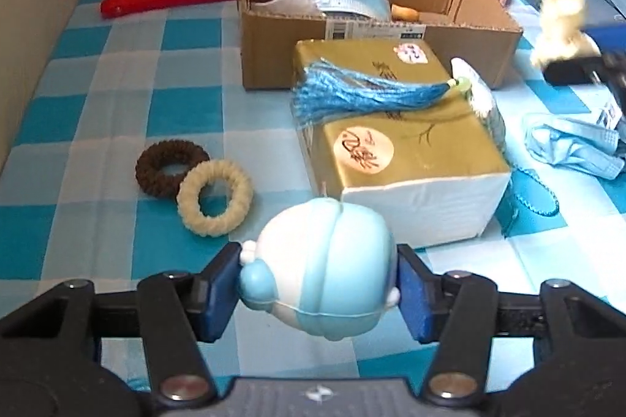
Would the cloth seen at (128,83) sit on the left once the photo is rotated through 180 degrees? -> No
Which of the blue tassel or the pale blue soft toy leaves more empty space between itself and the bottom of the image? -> The blue tassel
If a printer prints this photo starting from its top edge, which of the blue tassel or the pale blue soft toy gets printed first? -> The blue tassel
